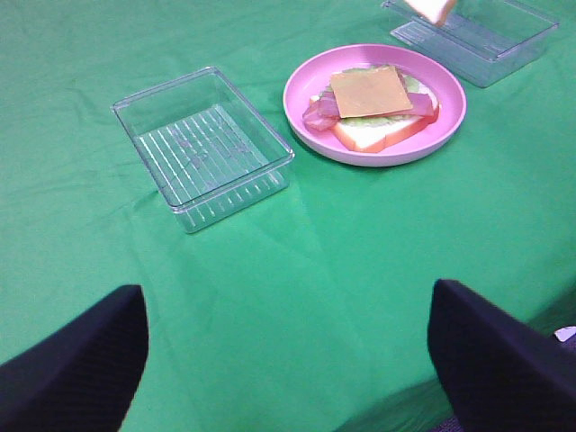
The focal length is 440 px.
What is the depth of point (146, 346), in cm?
12.0
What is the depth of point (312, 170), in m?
0.492
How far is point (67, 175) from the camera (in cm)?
50.6
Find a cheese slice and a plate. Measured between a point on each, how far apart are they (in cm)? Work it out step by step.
Cheese slice: pixel (364, 92), depth ≈ 52.2 cm
Plate: pixel (309, 80), depth ≈ 57.2 cm
Gap in the image plane ≈ 6.8 cm
Depth gap = 57.2 − 52.2 = 5.0 cm
Distance = √(gap in the image plane² + depth gap²) = √(6.8² + 5.0²) = 8.4 cm
